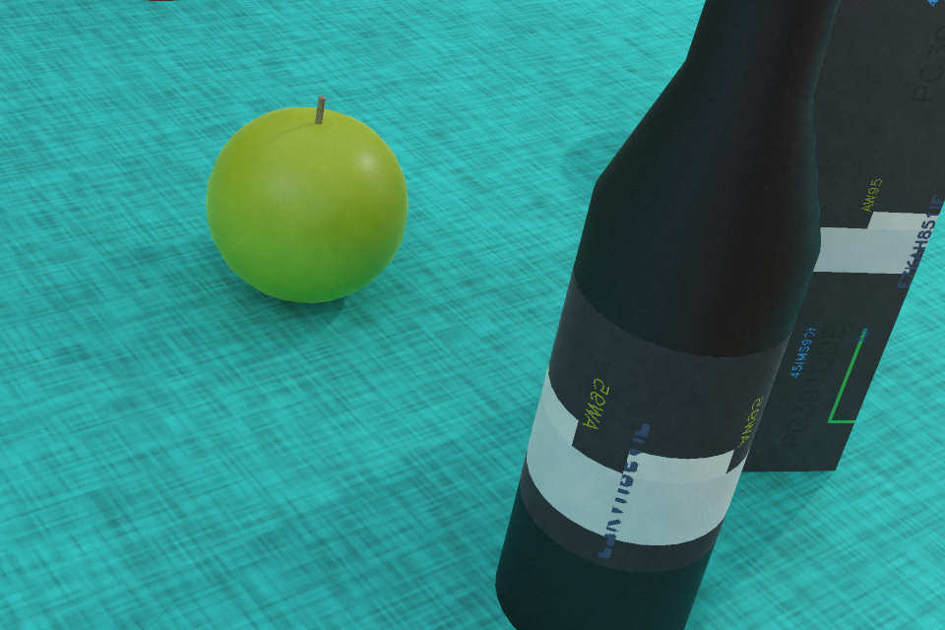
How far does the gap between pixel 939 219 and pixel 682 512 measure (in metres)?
0.36

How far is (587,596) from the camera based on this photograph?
42.8 centimetres

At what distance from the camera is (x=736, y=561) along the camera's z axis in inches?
19.38

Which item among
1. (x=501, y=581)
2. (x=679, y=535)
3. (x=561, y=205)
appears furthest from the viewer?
(x=561, y=205)

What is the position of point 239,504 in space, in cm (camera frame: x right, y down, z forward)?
(-7.3, 5.9, 47.3)

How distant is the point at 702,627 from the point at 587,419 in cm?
10.1

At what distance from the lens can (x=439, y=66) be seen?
75.8 cm

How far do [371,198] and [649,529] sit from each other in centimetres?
17.9

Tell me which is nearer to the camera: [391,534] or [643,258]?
[643,258]

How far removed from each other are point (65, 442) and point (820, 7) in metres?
0.27

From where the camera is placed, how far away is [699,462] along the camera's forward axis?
0.40 m

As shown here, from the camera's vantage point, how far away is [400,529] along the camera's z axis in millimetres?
477

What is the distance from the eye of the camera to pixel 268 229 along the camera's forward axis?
0.53 metres

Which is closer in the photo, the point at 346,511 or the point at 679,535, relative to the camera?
the point at 679,535

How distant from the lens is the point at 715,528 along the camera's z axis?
0.43 m

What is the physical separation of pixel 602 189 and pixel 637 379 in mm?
49

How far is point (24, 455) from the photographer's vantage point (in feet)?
1.56

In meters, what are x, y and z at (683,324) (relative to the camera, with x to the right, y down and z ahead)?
(0.052, 0.002, 0.374)

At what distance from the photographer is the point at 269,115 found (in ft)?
1.80

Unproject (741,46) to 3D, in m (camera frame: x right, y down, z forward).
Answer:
(0.062, -0.062, 0.349)

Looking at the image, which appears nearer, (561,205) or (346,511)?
(346,511)

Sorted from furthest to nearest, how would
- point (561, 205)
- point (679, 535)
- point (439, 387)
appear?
point (561, 205)
point (439, 387)
point (679, 535)

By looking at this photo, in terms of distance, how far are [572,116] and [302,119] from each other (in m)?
0.23
